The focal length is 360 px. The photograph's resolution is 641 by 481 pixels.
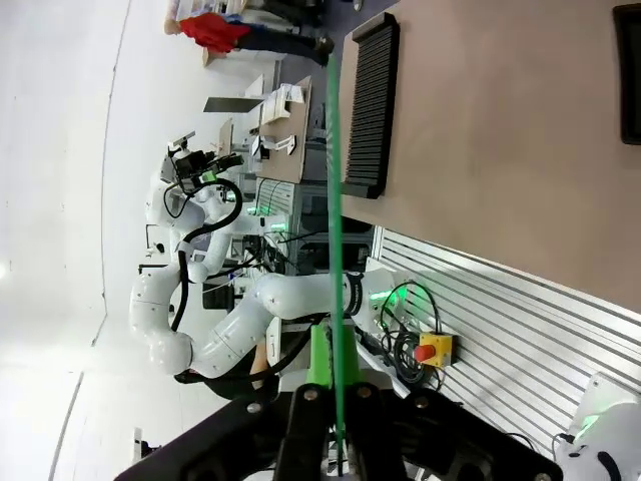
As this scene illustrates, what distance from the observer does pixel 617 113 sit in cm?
32.6

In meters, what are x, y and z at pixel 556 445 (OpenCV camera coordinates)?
(0.453, 0.383, 0.515)

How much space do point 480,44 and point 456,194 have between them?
0.958 feet

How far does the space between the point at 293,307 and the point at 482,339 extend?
17.95 inches

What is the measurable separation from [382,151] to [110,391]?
3.797 m

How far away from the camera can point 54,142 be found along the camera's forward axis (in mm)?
3937

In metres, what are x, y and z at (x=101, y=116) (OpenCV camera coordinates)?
(-3.116, -1.845, 4.186)

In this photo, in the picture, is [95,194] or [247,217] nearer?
[247,217]

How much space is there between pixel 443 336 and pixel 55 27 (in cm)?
593.7

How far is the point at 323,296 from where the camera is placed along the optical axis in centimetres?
95.8

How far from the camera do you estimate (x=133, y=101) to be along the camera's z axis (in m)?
4.338

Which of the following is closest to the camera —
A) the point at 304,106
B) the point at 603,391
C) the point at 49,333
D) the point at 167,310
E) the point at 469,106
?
the point at 603,391

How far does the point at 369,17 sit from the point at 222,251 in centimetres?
223.8

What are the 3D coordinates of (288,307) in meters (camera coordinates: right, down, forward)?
(-0.082, 0.146, 0.873)

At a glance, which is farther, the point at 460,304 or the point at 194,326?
the point at 194,326

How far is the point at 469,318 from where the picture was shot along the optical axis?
0.782 m

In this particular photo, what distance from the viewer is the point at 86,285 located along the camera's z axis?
4.643m

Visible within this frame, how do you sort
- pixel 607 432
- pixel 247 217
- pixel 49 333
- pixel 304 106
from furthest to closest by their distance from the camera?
pixel 49 333 → pixel 247 217 → pixel 304 106 → pixel 607 432

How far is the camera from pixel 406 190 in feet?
2.550

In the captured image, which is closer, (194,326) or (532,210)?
(532,210)

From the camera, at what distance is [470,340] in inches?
30.47

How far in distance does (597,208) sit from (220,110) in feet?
7.810

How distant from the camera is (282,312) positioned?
0.873 meters
